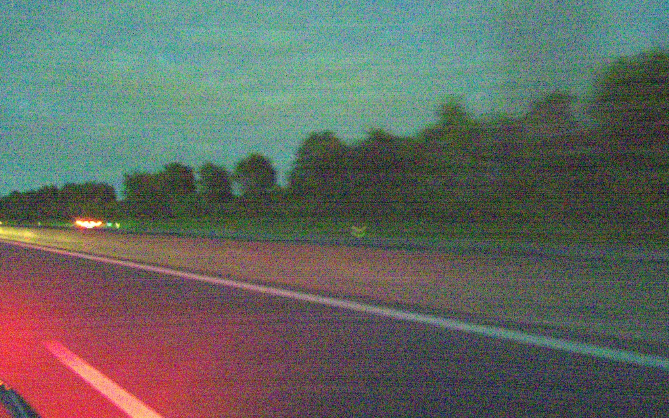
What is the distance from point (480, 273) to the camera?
5.60 metres

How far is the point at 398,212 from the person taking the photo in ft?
113

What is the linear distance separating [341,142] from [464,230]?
654 inches

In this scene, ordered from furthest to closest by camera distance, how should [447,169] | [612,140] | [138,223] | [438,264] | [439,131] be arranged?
[138,223]
[439,131]
[447,169]
[612,140]
[438,264]

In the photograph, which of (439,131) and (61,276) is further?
(439,131)

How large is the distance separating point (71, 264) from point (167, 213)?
175ft

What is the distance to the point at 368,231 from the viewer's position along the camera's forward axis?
35.5 m

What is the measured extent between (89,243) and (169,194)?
48340 mm

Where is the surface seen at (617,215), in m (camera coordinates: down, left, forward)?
(0.41, -17.17, 24.17)

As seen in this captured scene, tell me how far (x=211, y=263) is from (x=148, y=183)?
61.9m

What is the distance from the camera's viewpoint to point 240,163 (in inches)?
1948

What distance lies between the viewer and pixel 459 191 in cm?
3268

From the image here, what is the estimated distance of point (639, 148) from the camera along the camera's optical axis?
24.6 m

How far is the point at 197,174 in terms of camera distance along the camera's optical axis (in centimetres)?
5546

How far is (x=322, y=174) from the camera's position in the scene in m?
39.5

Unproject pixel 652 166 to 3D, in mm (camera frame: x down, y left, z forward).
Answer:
(-2400, -18456, 23095)

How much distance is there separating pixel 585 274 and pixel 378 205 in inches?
1223

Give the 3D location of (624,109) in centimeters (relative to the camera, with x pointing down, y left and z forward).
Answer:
(-558, -1668, 2285)

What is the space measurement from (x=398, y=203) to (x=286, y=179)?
13772 mm

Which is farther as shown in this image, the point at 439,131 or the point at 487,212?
the point at 439,131

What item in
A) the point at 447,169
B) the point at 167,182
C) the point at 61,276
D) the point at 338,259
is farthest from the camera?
the point at 167,182

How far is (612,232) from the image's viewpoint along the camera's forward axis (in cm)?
2394

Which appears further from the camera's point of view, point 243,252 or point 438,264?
point 243,252
